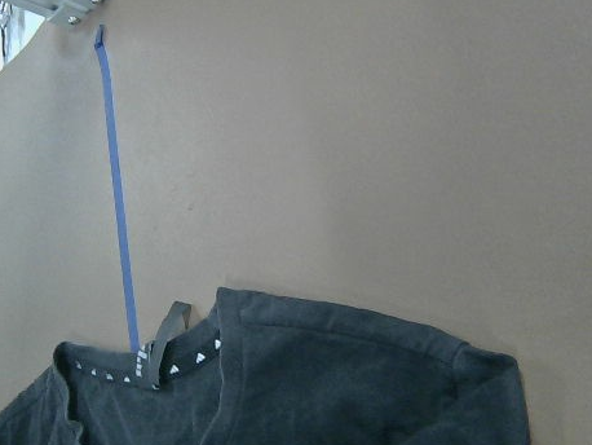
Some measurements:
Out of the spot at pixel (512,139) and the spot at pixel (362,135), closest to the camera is the spot at pixel (512,139).
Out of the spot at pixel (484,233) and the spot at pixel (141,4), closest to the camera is the spot at pixel (484,233).
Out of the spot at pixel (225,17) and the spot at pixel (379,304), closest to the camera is the spot at pixel (379,304).
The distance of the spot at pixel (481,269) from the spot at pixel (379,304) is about 0.052 metres.
